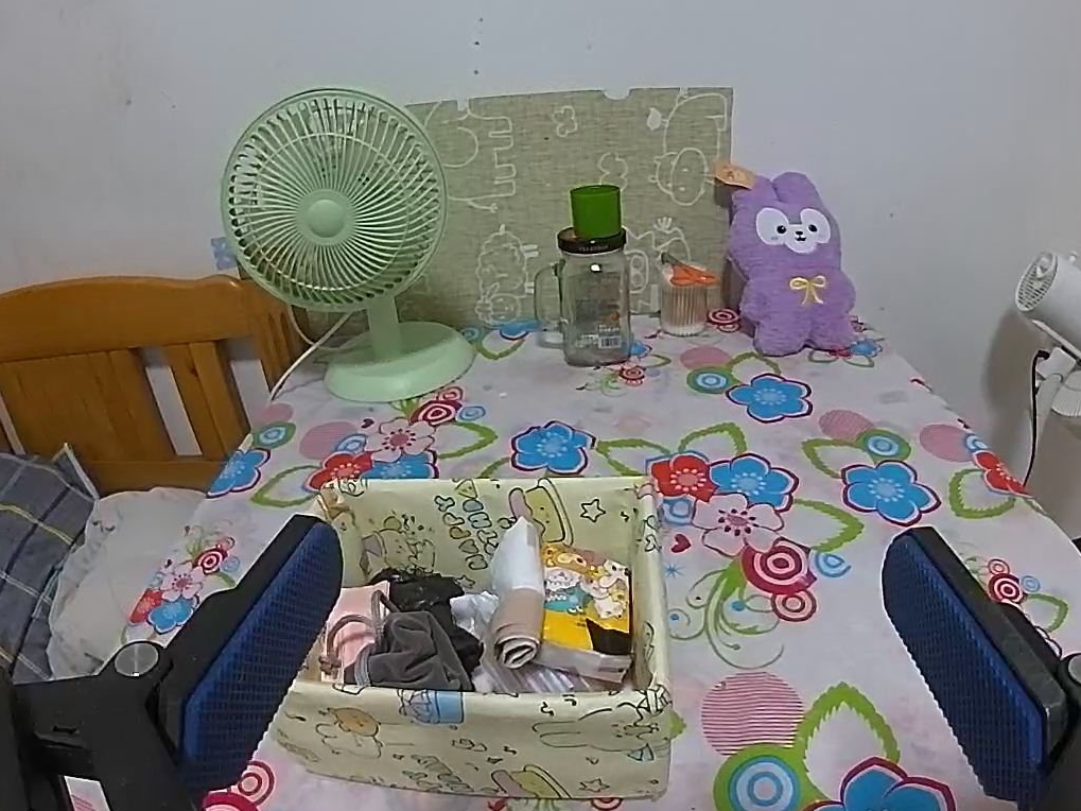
Need the closer of the purple plush rabbit and the pale yellow fabric box to the camera. pale yellow fabric box
Need the closer of the green desk fan and the small cup to the camera. green desk fan
Need the closer of the wooden headboard and the green lid to the camera. green lid
Is the breadth of the purple plush rabbit smaller than 0.06 m? Return a boolean. false
